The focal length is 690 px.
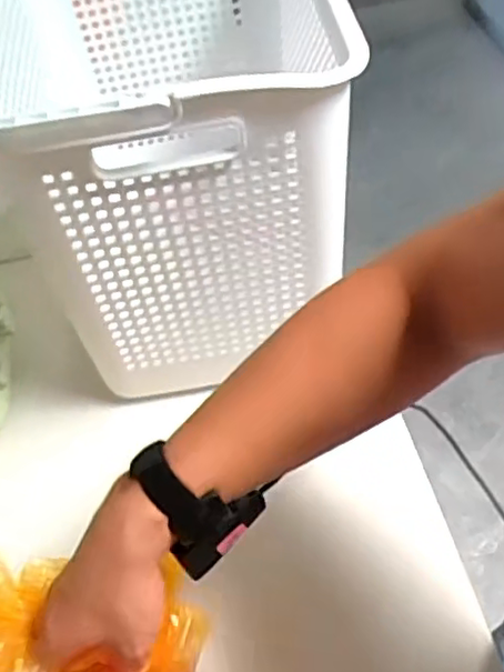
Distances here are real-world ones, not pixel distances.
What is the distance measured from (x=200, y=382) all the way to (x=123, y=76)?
1.240 ft

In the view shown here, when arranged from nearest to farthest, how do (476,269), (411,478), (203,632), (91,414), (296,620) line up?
(476,269) → (203,632) → (296,620) → (411,478) → (91,414)

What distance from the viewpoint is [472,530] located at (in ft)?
4.80

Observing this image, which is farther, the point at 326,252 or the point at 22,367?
the point at 22,367

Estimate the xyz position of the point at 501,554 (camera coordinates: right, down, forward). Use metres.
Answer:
(0.523, 0.459, 1.452)

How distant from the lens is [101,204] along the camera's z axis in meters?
0.50

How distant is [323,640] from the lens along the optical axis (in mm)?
549

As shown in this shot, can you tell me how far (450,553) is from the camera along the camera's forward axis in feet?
1.97

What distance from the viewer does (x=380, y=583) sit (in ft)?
1.88

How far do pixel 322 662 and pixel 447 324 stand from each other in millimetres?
312

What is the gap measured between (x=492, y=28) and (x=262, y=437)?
2.22 meters

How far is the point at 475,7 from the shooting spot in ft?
7.23

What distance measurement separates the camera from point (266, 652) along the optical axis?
540 mm

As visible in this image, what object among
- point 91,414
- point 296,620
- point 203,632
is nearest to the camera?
point 203,632

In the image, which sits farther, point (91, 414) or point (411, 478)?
point (91, 414)

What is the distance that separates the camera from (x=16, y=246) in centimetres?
79.1

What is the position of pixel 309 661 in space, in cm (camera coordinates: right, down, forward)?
(4.5, 25.4, 54.3)

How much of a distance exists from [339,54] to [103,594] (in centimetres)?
40.8

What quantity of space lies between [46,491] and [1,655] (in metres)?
0.27

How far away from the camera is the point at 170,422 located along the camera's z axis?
2.373 ft

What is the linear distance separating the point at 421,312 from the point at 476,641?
0.33 meters

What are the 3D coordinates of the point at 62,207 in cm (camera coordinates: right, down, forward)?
(-13.6, -9.3, 49.5)
